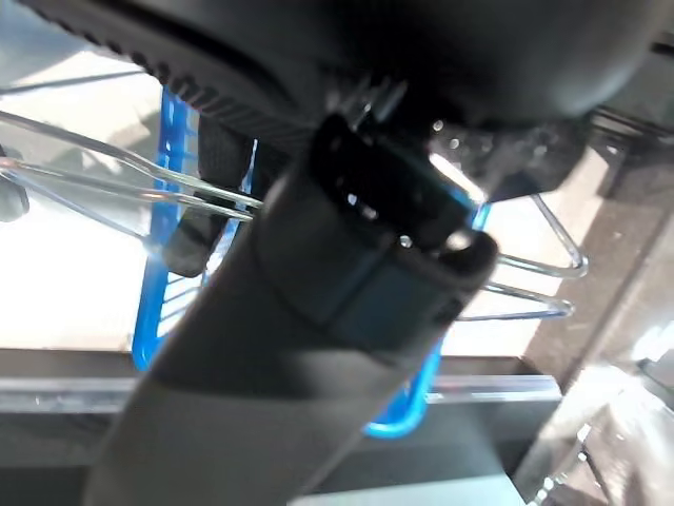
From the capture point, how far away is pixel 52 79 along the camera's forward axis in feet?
1.288

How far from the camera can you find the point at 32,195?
441 mm

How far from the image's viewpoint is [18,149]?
16.35 inches

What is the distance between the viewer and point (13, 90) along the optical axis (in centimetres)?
38.8

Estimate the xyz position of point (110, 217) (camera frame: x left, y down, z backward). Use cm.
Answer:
(33.8, -7.8, -47.3)

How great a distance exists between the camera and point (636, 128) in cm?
47.9

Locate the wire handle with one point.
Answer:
[84, 183]

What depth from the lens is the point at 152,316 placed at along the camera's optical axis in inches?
9.80

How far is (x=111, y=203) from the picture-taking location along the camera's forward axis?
1.535ft

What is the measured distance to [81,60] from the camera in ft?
1.283
